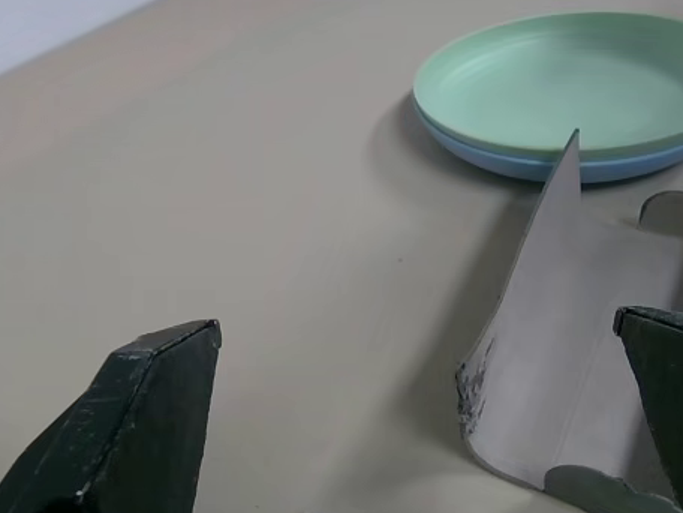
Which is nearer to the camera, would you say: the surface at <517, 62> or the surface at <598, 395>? The surface at <598, 395>
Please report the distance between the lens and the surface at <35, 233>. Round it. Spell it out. Fourteen inches
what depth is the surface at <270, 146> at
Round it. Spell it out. Fifteen inches
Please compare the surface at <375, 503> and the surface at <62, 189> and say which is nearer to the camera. The surface at <375, 503>
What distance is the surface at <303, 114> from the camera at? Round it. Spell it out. Sixteen inches
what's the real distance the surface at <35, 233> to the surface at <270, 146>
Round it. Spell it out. Six inches
